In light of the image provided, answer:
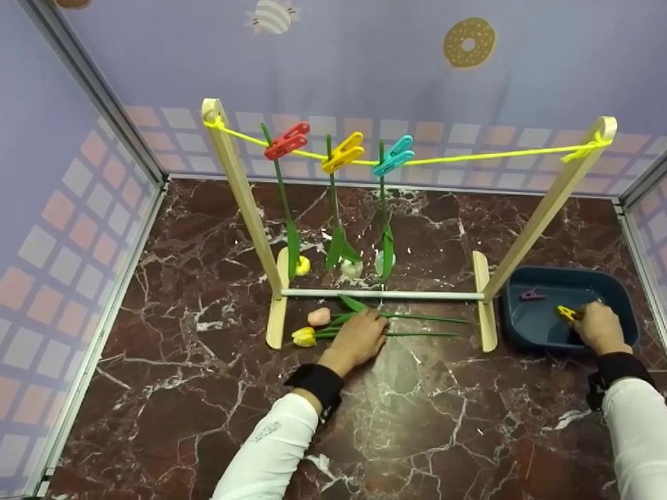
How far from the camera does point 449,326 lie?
2.363ft

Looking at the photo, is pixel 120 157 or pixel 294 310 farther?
pixel 120 157

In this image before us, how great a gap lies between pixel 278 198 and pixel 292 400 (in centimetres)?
53.3

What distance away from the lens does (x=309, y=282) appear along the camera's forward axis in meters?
0.794

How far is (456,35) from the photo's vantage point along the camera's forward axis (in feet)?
2.020

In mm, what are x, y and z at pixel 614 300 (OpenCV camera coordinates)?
(605, 108, 724)

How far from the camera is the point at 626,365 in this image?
0.502m

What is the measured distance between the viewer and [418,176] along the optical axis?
908mm

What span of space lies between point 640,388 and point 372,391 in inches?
16.31

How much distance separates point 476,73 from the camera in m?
0.664

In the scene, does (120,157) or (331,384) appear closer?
(331,384)

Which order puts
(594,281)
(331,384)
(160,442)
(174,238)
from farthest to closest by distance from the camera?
1. (174,238)
2. (594,281)
3. (160,442)
4. (331,384)

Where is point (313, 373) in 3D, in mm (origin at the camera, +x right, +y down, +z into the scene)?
(-29, 188, 557)

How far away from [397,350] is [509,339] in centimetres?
23.1

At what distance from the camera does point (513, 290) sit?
73.9 cm

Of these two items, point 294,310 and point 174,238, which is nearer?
point 294,310

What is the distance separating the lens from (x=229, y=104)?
79.6 centimetres

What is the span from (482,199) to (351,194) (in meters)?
0.327

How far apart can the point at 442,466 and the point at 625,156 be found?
0.785 m

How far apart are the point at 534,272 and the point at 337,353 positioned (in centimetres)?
47.6

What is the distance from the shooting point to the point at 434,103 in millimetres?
728

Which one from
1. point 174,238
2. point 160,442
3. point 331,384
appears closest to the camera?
point 331,384

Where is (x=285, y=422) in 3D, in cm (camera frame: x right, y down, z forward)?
(-6.0, 22.0, 47.2)
